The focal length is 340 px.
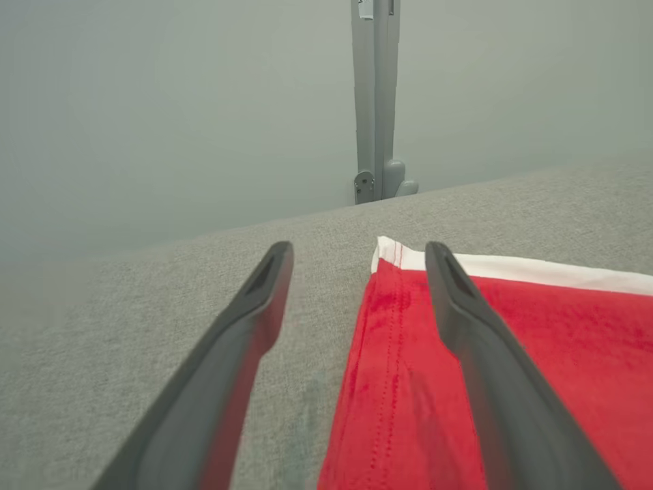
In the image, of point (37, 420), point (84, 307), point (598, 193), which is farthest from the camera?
point (598, 193)

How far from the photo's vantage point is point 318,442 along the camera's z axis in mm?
125

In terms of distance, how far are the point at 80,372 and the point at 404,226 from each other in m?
0.19

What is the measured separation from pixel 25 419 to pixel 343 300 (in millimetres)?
146

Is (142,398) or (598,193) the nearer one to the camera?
(142,398)

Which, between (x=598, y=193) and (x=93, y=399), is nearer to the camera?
(x=93, y=399)

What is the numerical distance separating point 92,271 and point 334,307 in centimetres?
15.6

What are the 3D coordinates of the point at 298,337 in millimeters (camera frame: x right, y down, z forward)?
(-13, 44, 160)

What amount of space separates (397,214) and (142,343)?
168 mm

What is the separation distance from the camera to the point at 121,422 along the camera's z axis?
0.14 meters

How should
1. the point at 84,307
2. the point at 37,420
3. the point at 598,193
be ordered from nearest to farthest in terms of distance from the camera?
the point at 37,420, the point at 84,307, the point at 598,193

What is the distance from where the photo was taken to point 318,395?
13.8 cm

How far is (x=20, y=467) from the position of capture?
0.420 ft

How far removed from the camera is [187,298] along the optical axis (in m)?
0.19

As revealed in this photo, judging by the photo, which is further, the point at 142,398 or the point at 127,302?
the point at 127,302

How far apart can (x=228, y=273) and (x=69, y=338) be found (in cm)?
8.2

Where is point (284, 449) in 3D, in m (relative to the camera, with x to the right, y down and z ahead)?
(-0.015, 0.075, 0.125)

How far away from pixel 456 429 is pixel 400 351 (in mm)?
35

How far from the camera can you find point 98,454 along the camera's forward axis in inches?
5.09

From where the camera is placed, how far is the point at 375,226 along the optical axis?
0.23m

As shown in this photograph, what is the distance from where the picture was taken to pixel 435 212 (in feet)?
0.76

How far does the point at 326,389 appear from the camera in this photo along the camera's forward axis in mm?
140

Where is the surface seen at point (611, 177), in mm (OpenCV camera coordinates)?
(227, -54, 246)
